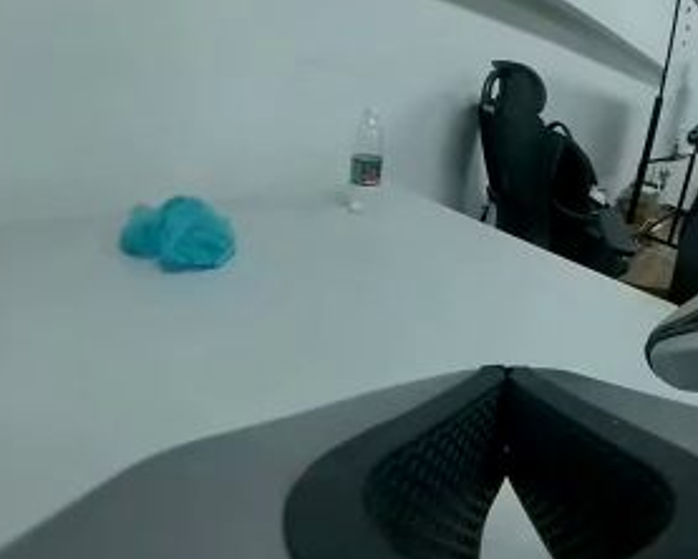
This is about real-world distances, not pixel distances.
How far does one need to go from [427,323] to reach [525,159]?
81.8cm

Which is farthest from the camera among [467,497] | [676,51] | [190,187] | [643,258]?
[643,258]

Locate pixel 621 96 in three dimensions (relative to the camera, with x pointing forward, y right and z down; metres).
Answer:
(1.848, 1.727, -1.186)

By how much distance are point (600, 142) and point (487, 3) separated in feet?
4.608

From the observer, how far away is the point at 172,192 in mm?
897

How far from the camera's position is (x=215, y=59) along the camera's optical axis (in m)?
0.805

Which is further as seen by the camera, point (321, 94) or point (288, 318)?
point (321, 94)

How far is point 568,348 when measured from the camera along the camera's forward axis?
42.6cm

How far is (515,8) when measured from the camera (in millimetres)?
1126

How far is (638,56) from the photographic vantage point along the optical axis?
1.637m

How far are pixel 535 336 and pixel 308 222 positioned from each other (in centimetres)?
47.9

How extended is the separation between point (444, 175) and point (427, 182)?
88mm

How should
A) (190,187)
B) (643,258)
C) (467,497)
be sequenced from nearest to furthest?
1. (467,497)
2. (190,187)
3. (643,258)

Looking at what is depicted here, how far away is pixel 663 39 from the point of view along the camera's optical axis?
1641 millimetres

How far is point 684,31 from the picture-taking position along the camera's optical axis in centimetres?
99.7

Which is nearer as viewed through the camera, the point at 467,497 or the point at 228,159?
the point at 467,497

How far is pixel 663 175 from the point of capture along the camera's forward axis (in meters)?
2.512

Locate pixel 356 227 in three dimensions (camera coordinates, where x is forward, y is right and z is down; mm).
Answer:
(750, 12, -98)

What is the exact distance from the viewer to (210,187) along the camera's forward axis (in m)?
0.937

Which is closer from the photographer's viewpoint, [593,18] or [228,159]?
[228,159]

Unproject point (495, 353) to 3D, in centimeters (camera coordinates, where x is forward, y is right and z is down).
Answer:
(43.2, 16.5, 9.3)

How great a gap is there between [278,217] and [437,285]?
1.207 ft

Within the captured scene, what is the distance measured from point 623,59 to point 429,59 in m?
1.716
